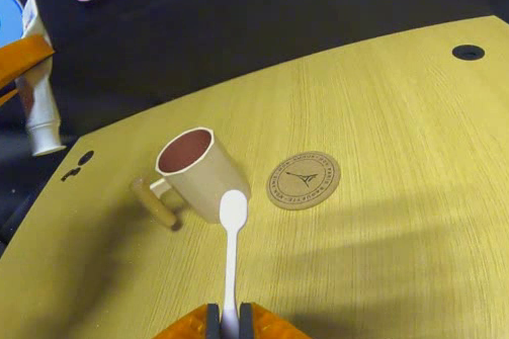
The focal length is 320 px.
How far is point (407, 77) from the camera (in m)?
0.41
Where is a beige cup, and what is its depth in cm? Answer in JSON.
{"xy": [199, 174], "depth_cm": 32.9}
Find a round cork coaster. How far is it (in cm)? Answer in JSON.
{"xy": [304, 180], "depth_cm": 36.4}
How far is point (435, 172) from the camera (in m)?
0.27
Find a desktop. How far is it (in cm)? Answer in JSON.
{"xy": [427, 220], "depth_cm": 24.5}
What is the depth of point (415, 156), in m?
0.30
